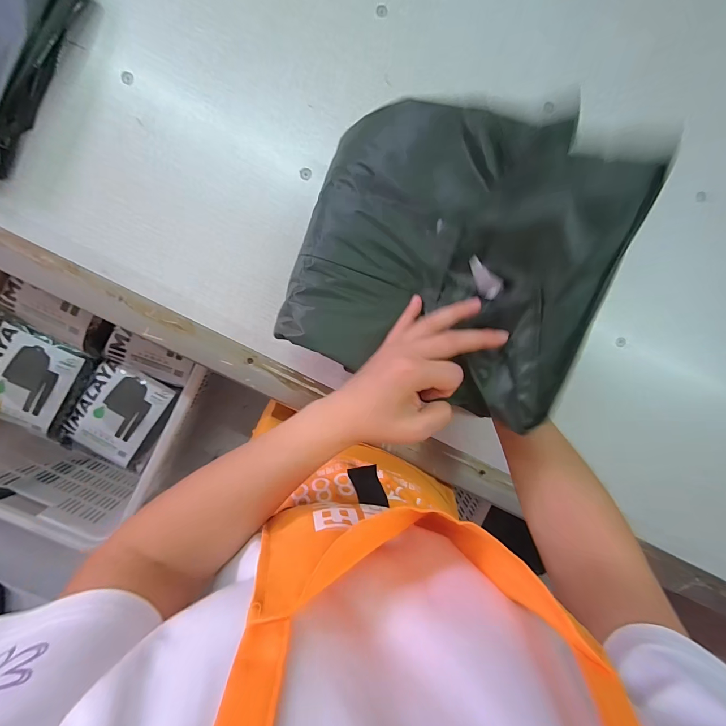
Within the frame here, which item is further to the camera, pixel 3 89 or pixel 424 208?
pixel 3 89

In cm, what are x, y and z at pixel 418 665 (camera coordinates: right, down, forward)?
(2.8, 15.3, 17.1)

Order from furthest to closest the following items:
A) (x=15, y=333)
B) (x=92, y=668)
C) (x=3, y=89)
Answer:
(x=15, y=333) → (x=3, y=89) → (x=92, y=668)

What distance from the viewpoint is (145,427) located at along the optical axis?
3.148 ft

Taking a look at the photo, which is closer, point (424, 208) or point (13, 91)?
point (424, 208)

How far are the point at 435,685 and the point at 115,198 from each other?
0.571 m

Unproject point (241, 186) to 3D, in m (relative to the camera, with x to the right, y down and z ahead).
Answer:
(-0.155, -0.226, 0.434)

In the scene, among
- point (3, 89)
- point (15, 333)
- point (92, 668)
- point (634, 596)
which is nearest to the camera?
point (92, 668)

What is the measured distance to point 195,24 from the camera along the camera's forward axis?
0.413 metres

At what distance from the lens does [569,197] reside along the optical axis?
23.3 cm

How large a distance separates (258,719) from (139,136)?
566 mm

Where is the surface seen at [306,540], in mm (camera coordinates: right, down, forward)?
(-40, 127, 242)

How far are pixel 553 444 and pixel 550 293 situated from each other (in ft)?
0.535

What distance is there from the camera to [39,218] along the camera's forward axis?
1.401 feet

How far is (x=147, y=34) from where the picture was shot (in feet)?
1.351

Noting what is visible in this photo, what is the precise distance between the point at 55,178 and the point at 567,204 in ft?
1.882

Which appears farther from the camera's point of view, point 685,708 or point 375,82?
point 375,82

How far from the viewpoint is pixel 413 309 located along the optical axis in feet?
1.024

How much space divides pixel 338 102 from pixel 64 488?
1233mm

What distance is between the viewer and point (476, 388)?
28.6 centimetres

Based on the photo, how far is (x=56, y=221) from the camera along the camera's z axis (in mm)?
429

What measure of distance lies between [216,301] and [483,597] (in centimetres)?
42.3

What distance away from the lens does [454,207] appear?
0.289 m
